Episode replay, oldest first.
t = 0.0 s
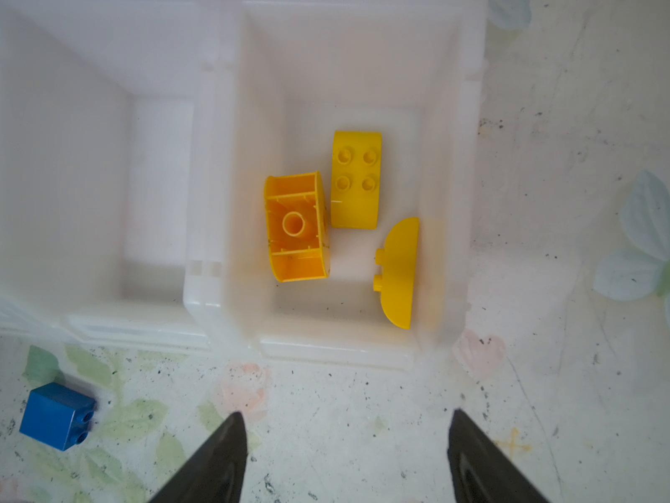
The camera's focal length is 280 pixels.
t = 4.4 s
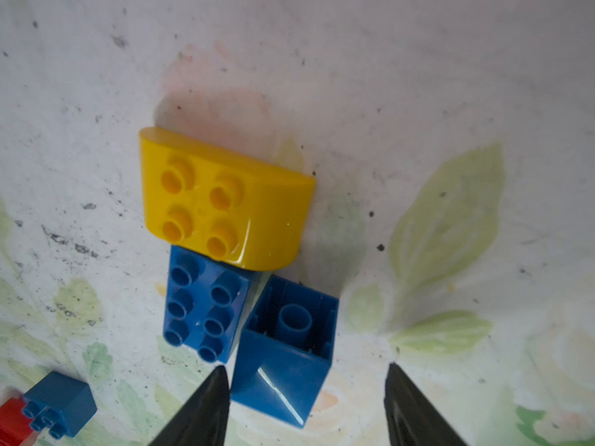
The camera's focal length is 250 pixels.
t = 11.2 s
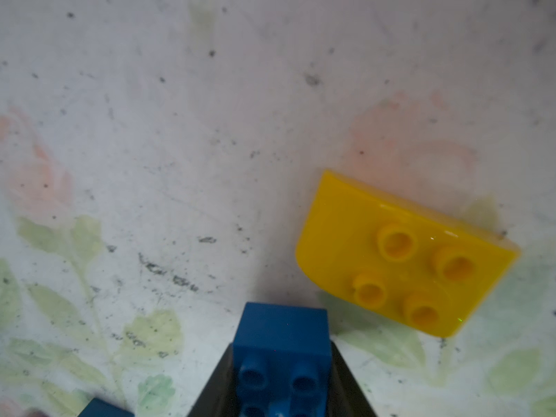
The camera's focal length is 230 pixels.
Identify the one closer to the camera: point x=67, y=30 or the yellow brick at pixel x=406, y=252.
the yellow brick at pixel x=406, y=252
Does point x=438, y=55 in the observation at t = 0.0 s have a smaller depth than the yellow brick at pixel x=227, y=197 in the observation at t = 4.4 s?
no
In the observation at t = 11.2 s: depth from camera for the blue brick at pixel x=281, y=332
~7.9 cm
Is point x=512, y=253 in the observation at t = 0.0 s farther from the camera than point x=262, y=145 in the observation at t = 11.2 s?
yes
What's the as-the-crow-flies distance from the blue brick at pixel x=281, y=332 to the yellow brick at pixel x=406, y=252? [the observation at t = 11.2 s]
~4.7 cm
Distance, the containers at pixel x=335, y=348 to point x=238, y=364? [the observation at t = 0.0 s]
~9.6 cm
